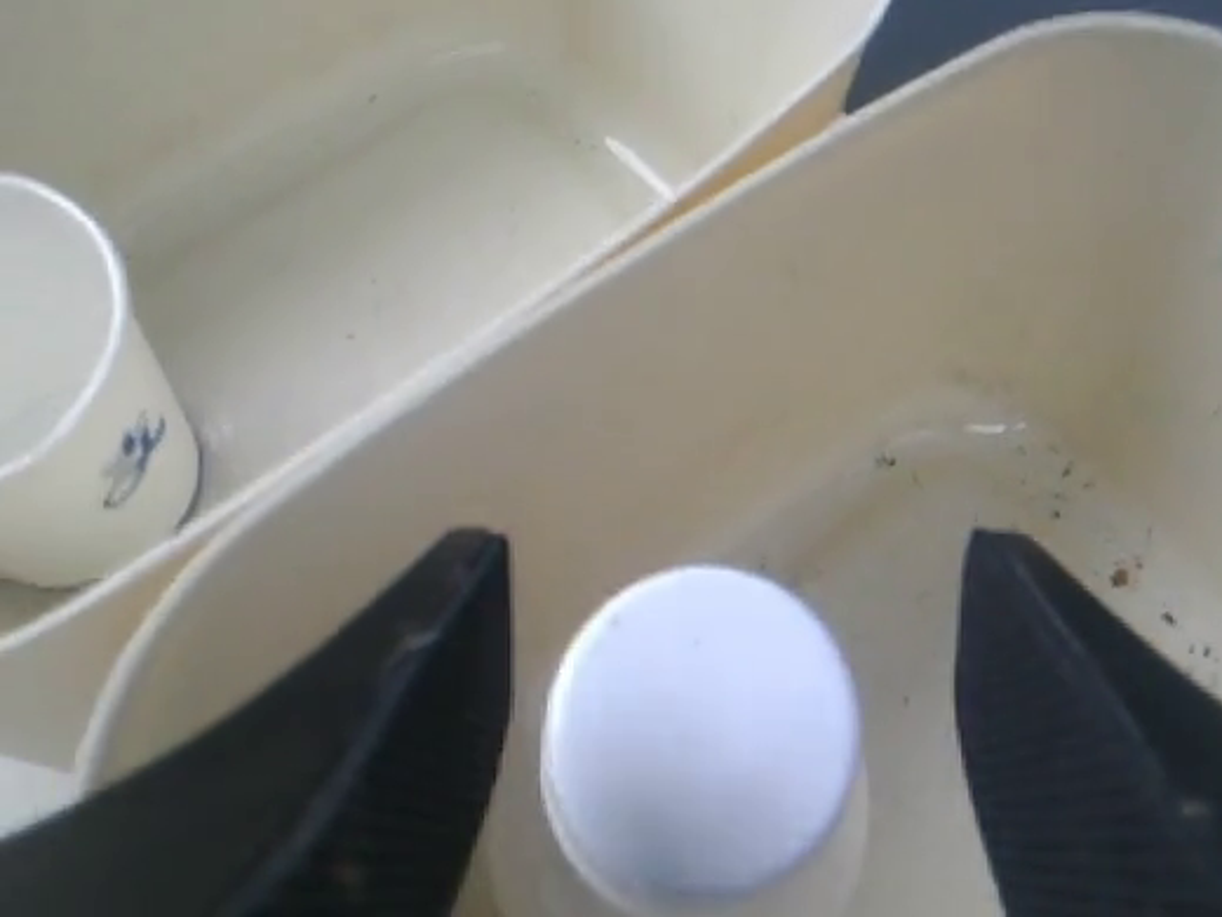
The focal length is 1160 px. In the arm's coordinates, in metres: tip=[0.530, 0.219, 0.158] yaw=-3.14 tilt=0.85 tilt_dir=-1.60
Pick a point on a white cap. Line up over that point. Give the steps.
White cap: at (699, 730)
Where the gripper would land: (727, 671)
Offset right in the picture: about -0.003 m
Offset up in the picture: about -0.007 m
Picture right, in the arm's axes = (cos(yaw), sin(yaw)) = (cos(-3.14), sin(-3.14)) = (-1.000, -0.002)
Picture up, in the arm's axes = (-sin(yaw), cos(yaw)) = (0.002, -1.000)
Move = offset right * picture right + offset up * picture up = -0.003 * (-1.000, -0.002) + (-0.007) * (0.002, -1.000) = (0.003, 0.007) m
New position = tip + move = (0.530, 0.219) + (0.003, 0.007) = (0.533, 0.226) m
Distance to move = sqrt(0.003^2 + 0.007^2) = 0.008 m
Lined up before moving (within 0.02 m)? 0.008 < 0.02, so yes
